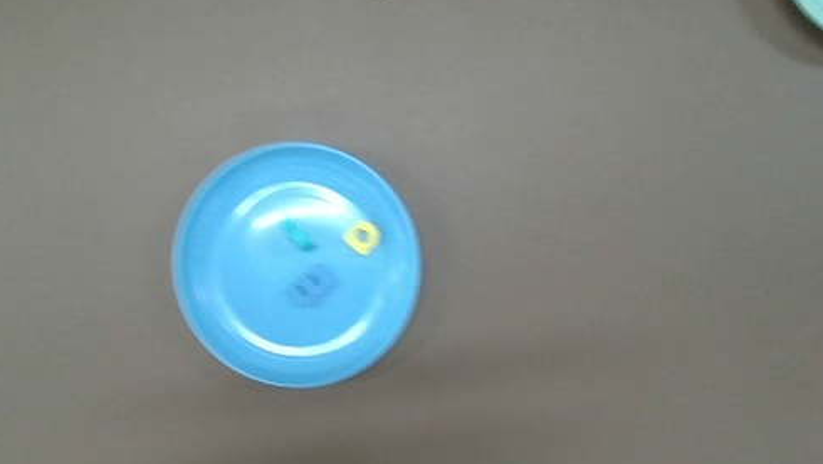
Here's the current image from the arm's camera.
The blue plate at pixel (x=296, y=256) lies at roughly 54.0 cm from the camera.
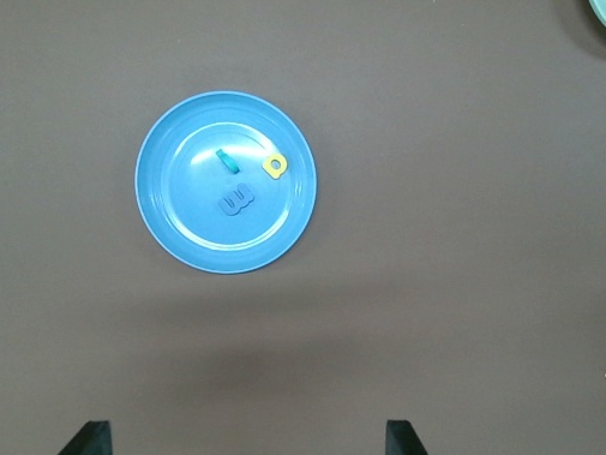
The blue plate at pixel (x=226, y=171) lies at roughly 52.1 cm from the camera.
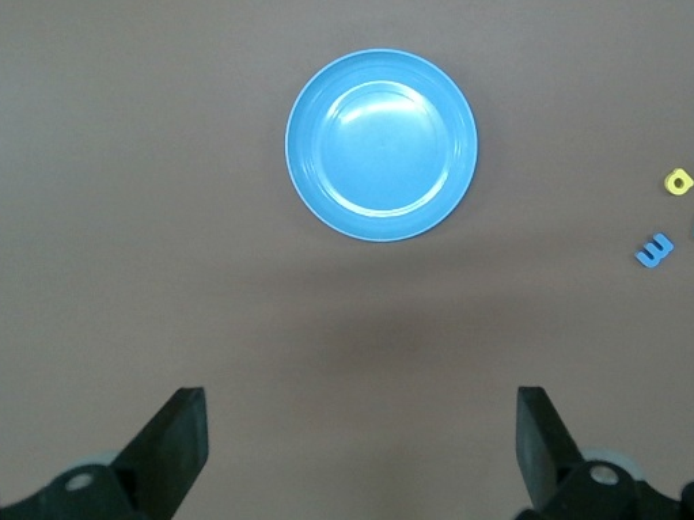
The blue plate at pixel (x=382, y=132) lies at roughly 55.6 cm from the camera.
